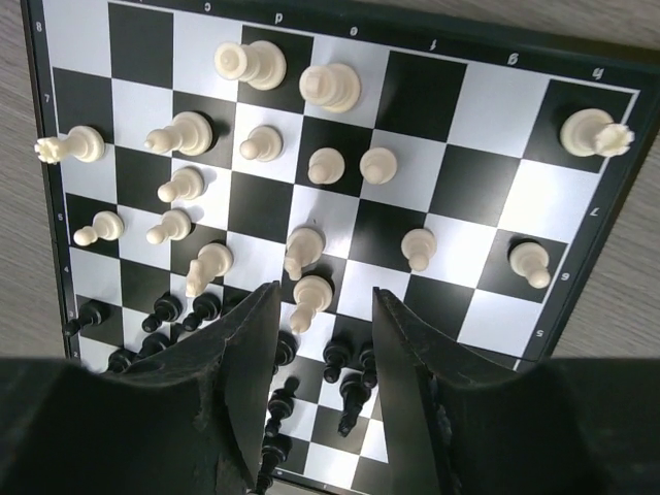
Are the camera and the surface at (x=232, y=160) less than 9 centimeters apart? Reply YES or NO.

NO

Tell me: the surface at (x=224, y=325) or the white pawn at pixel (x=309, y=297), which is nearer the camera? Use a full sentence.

Comparing the surface at (x=224, y=325) and the white pawn at pixel (x=309, y=297), the smaller distance from the camera belongs to the surface at (x=224, y=325).

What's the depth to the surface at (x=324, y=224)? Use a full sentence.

Along the camera's viewing axis, the surface at (x=324, y=224) is 19.3 centimeters out.

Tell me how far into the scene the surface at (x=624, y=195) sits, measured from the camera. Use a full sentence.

The z-distance from the camera to the surface at (x=624, y=195) is 16.5 centimeters.

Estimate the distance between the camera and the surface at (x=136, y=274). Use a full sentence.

In this image, the depth of the surface at (x=136, y=274) is roughly 22.6 centimeters.

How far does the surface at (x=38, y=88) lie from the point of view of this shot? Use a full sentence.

The distance from the camera to the surface at (x=38, y=88) is 19.7 centimeters.

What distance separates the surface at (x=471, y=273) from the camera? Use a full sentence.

Seen from the camera, the surface at (x=471, y=273) lies at a depth of 18.9 centimeters.

